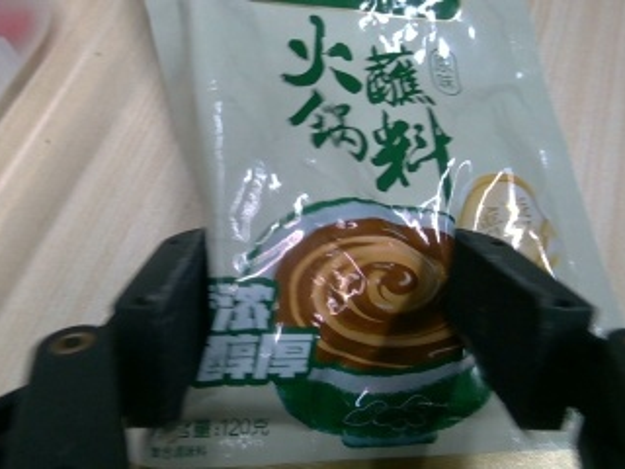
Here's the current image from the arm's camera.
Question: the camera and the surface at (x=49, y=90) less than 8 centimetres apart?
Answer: No.

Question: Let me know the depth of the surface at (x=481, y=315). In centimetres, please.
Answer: 8.1 centimetres.

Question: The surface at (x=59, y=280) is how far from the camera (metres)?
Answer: 0.105 metres.

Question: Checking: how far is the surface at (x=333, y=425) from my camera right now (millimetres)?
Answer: 80 millimetres.

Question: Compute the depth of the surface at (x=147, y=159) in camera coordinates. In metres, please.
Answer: 0.118 metres.

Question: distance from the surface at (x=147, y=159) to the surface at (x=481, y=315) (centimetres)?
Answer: 9.4 centimetres.

